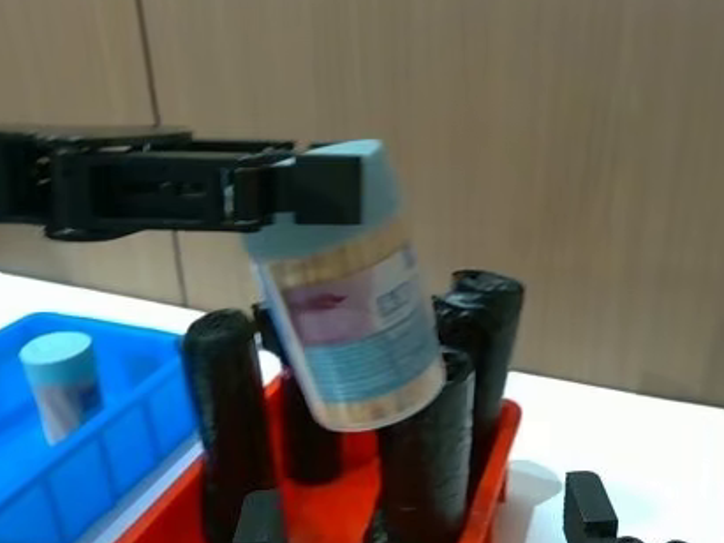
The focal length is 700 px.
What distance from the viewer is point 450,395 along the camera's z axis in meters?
0.316

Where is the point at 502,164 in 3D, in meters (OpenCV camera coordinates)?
(0.118, -0.089, 0.574)

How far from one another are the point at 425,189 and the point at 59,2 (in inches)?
16.32

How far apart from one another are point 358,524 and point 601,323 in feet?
0.900

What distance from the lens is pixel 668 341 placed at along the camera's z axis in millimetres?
566

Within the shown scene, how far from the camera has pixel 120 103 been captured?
720 mm

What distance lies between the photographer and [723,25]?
47.0 cm

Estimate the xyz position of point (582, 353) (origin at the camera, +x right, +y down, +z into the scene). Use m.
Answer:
(0.196, 0.073, 0.603)

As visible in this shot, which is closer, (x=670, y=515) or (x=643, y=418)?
(x=670, y=515)

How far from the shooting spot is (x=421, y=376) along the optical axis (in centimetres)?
22.0

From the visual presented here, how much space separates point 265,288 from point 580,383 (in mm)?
469

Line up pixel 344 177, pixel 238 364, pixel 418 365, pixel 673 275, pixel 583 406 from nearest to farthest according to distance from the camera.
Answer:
1. pixel 344 177
2. pixel 418 365
3. pixel 238 364
4. pixel 673 275
5. pixel 583 406

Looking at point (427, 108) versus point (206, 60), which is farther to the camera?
point (206, 60)

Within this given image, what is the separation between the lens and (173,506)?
0.387 m

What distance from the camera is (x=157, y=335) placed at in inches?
22.39

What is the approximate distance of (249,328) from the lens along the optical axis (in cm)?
37.6

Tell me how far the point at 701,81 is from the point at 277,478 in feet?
1.317

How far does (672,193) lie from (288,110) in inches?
13.42

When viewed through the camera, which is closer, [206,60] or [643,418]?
[643,418]

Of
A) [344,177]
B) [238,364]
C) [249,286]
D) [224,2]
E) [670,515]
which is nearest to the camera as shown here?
[344,177]

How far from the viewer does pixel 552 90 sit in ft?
1.758

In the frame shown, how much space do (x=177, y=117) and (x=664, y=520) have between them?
559 millimetres

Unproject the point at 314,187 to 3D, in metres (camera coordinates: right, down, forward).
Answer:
(-0.012, -0.021, 0.180)
